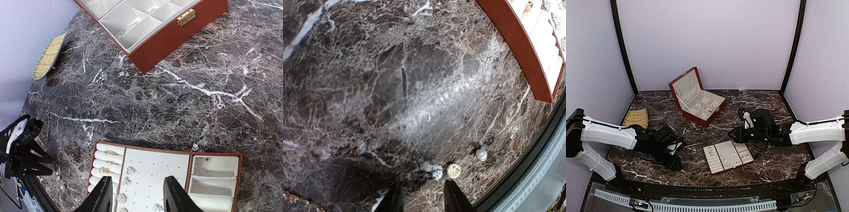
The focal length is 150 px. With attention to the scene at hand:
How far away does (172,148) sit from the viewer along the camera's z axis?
200 mm

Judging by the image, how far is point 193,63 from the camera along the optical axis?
22.8 centimetres

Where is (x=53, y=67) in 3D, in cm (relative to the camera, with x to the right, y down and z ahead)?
(-29.8, -13.9, 47.3)

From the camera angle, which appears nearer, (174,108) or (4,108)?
(174,108)

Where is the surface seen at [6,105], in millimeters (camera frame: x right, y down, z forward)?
(-580, -4, 502)

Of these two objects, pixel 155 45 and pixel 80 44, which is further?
pixel 80 44

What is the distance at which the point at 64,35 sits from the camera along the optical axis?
467mm

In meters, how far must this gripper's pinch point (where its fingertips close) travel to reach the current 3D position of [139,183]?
0.098

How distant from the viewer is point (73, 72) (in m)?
0.390

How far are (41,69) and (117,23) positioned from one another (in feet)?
1.234

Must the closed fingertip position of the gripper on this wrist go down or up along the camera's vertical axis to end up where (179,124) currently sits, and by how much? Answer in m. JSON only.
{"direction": "up", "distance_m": 0.027}

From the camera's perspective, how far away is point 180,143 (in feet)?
0.646

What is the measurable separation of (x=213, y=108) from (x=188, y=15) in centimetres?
15.1

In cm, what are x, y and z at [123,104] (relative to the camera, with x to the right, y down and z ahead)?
(-2.3, -0.3, 26.6)

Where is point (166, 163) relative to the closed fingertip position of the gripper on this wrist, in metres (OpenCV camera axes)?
(0.036, 0.018, 0.080)

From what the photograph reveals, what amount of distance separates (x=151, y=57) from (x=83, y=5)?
214 mm

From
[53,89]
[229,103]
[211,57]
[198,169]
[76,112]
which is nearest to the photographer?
[198,169]

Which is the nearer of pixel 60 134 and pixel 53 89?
pixel 60 134

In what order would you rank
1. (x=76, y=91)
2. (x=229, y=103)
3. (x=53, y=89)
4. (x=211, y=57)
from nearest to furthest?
(x=229, y=103) < (x=211, y=57) < (x=76, y=91) < (x=53, y=89)

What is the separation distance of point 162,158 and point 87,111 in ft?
0.643

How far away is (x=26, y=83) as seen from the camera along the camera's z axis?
0.565 metres

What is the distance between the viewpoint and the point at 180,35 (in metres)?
0.234

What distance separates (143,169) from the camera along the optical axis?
0.606ft

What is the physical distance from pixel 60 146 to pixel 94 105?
0.430ft

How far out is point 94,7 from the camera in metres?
0.299

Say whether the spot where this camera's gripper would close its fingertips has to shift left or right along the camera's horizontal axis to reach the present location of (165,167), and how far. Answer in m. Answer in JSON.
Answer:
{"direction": "right", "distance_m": 0.034}

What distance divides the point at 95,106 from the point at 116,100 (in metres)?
0.051
